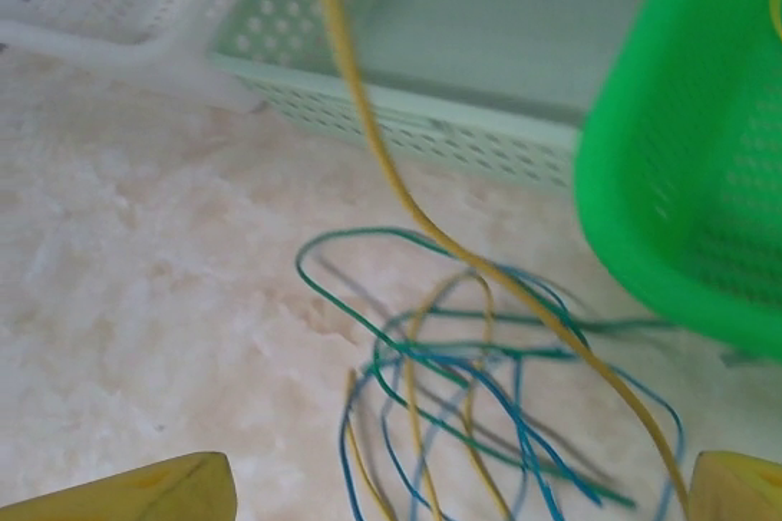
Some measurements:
**Do we move right or left to line up with the white basket at pixel (x=129, y=49)?**
left

**How far must the jaws travel forward to reach the level of the bright green basket at pixel (x=748, y=185)?**
around 20.4 cm

**How much do I need to move up or down, in my own frame, to center the gripper on the white basket at pixel (x=129, y=49)?**
up 4.6 cm

**Does aligning the hand with the bright green basket at pixel (x=748, y=185) involve moving right? Return a boolean.**
true

**Ignoring left-right and up-down, how far ahead of the fingers along the gripper's pointing direction is the white basket at pixel (x=129, y=49)?**
around 26.7 cm

